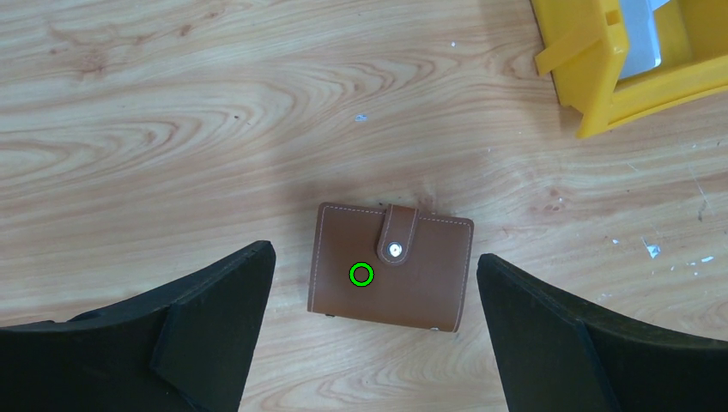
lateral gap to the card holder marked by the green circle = left: 0.6 centimetres
